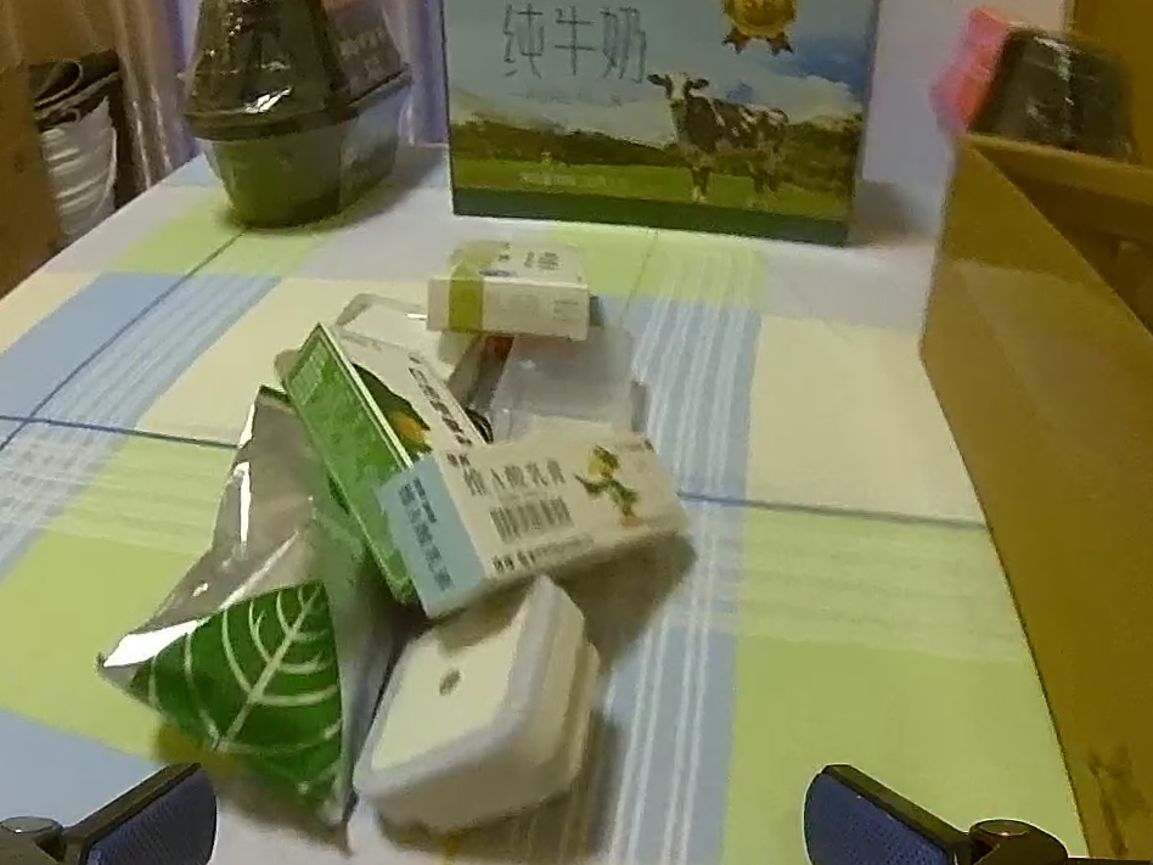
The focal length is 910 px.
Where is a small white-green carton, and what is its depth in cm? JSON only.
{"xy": [488, 516], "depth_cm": 24.8}
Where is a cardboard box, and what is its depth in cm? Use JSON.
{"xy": [664, 82], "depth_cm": 51.2}
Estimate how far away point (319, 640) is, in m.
0.267
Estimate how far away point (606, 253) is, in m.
0.549
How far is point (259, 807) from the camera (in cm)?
25.8
